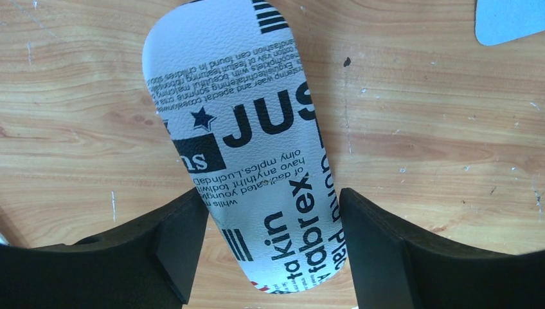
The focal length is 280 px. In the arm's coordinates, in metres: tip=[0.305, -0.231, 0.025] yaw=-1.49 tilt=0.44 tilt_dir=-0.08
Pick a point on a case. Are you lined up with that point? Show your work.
Case: at (238, 116)
Where the gripper would land: (276, 191)
Error right in the picture ≈ -0.016 m
Error up in the picture ≈ 0.049 m
Picture right, in the arm's axes = (cos(yaw), sin(yaw)) = (cos(-1.49), sin(-1.49)) = (0.081, -0.997)
Picture up, in the arm's axes = (-sin(yaw), cos(yaw)) = (0.997, 0.081)
Move = error right · picture right + error up · picture up = -0.016 · (0.081, -0.997) + 0.049 · (0.997, 0.081) = (0.048, 0.020) m
Goal = tip + move = (0.305, -0.231) + (0.048, 0.020) = (0.353, -0.211) m
Length of the move = √(0.048² + 0.020²) = 0.052 m
Lined up (within 0.02 m)? 0.052 ≥ 0.02, so no
